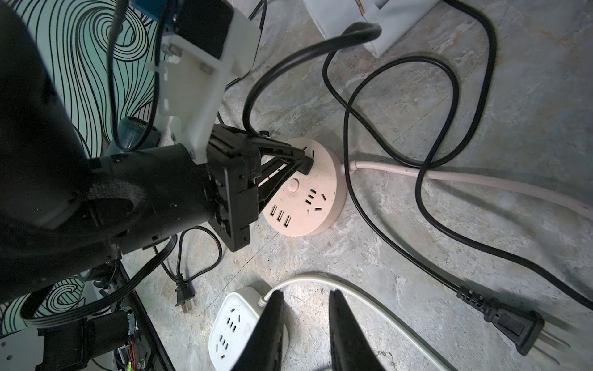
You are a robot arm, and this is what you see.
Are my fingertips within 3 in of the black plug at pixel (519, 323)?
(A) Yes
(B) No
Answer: (B) No
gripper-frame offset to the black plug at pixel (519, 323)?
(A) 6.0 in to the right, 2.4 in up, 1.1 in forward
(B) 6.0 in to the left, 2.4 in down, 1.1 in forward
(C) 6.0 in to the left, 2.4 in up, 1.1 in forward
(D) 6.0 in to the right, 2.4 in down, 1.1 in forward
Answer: (D) 6.0 in to the right, 2.4 in down, 1.1 in forward
